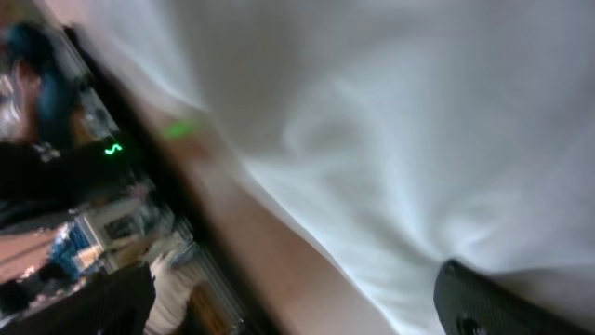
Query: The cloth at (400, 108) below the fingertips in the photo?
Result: No.
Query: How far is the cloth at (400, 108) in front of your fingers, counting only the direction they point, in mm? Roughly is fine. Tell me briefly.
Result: 49 millimetres along the approach axis.
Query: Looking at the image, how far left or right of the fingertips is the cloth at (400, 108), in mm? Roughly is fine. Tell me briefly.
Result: 43 millimetres right, roughly.
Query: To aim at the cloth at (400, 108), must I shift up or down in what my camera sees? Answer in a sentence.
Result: Move the hand up.
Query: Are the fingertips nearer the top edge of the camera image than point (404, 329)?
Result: Yes.
